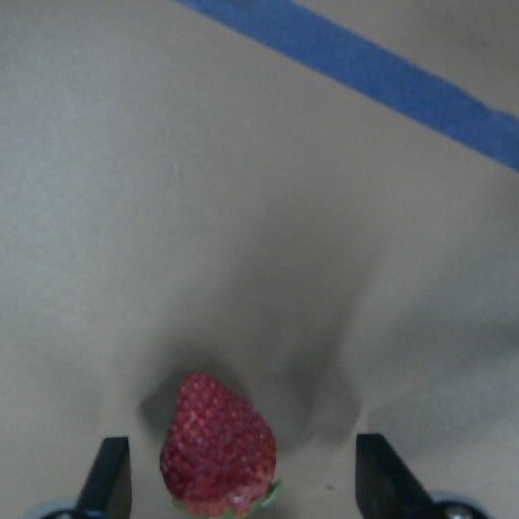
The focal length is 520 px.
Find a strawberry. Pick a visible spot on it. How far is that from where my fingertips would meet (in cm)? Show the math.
Where the fingertips would meet: pixel (241, 460), depth ≈ 16.0 cm
Strawberry: pixel (218, 447), depth ≈ 12.8 cm
Ahead = object depth − fingertip depth = 12.8 − 16.0 = -3.2 cm
Right of the fingertips ≈ -0.8 cm
Down from the fingertips ≈ -1.5 cm
Straight-line distance = √(ahead² + right² + down²) = √((-3.2)² + (-0.8)² + (-1.5)²) = 3.6 cm
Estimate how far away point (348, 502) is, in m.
0.16
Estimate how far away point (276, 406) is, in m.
0.15
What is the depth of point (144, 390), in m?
0.15
